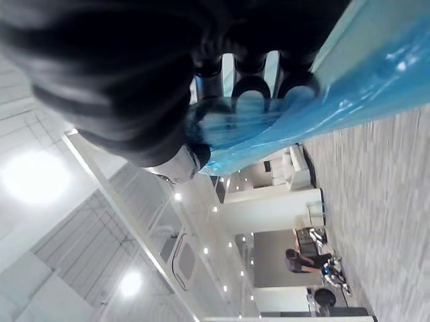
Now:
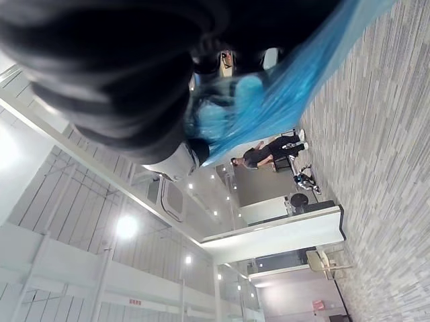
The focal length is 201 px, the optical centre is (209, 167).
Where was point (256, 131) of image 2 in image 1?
moved
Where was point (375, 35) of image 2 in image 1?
[412, 147]
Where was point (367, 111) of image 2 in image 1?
[407, 216]
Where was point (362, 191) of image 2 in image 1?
[402, 306]
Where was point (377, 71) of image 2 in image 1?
[415, 180]
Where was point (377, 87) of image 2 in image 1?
[417, 195]
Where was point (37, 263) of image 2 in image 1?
[35, 299]
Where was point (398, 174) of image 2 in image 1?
out of view
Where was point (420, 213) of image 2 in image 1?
out of view
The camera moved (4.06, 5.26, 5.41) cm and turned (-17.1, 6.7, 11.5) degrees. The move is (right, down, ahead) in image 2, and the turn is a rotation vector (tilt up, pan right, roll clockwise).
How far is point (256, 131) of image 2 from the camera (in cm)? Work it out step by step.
In image 1: it moved, so can't triangulate
Depth by eye ≈ 10.2 cm
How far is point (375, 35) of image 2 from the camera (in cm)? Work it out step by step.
In image 1: (412, 147)
Lens distortion: too large to triangulate
Depth by eye ≈ 108.2 cm
